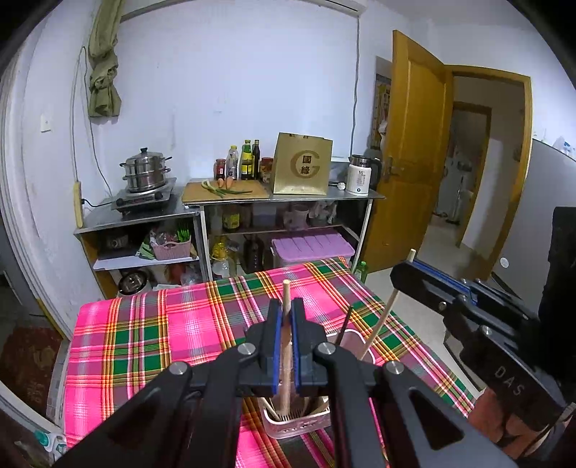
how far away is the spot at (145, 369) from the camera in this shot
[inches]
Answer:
Depth: 12.3 in.
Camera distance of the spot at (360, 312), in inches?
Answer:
About 19.5 in from the camera.
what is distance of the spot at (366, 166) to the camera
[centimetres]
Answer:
I'd say 118.5 cm.
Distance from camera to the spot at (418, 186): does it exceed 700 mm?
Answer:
yes
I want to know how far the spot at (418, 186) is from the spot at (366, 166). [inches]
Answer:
I'd say 27.5 in.
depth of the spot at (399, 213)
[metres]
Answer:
Depth: 1.557 m.
